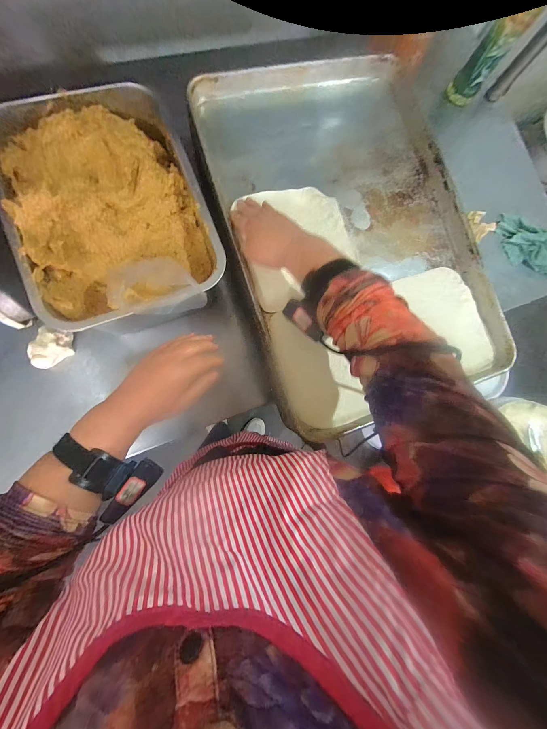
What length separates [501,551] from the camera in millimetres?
141

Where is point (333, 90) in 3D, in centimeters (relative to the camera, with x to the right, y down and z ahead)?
(10.9, -50.0, 47.8)

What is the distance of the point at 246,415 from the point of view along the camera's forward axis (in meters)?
1.269

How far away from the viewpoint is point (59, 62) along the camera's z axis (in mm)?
590

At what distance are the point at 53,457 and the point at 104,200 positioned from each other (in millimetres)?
358

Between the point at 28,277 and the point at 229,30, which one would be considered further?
the point at 229,30

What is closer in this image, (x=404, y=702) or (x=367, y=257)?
(x=404, y=702)

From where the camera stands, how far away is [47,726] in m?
0.130

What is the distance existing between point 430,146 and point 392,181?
9.0 centimetres

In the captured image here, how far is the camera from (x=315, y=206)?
44.1cm

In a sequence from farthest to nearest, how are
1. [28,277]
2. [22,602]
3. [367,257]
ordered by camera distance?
1. [367,257]
2. [28,277]
3. [22,602]

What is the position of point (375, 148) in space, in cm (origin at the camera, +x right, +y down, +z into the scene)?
(18.5, -39.1, 47.5)

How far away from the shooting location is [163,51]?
0.594 metres

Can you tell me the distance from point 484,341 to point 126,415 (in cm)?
56.1

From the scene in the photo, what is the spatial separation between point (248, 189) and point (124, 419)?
40.1cm

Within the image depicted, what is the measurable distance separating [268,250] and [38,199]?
0.315 meters

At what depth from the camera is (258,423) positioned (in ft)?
4.181

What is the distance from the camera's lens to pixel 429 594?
140 millimetres

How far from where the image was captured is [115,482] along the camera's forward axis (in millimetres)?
287

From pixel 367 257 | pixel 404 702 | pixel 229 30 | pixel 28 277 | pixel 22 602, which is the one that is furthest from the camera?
pixel 229 30

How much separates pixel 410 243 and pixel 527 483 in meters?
0.422

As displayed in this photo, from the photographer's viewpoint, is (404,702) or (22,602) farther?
(22,602)

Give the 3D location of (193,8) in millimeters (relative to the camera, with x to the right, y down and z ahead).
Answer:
(-172, -767, 565)
